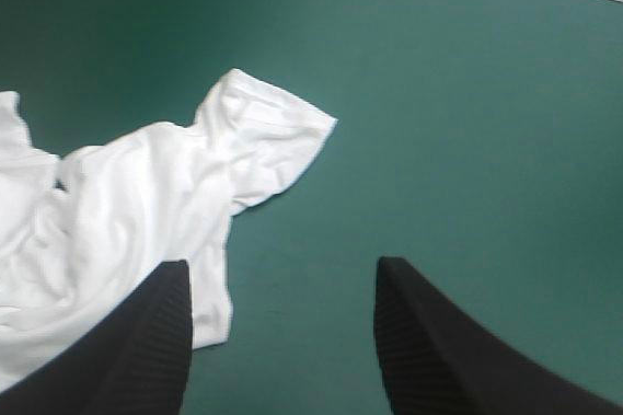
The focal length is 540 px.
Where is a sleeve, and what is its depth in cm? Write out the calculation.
Pixel: (266, 131)
Opposite edges: (197, 112), (299, 176)
Size in pixels = √((299 − 197)² + (176 − 112)²) = 120 px
Physical size ≈ 11.7 cm
Distance = focal length × physical size ÷ size in pixels = 540 × 11.7 ÷ 120 = 52.6 cm
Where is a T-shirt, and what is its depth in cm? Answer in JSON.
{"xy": [39, 240], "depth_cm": 45.8}
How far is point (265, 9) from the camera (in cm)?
58.7
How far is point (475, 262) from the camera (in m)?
0.472
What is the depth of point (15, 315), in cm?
42.6
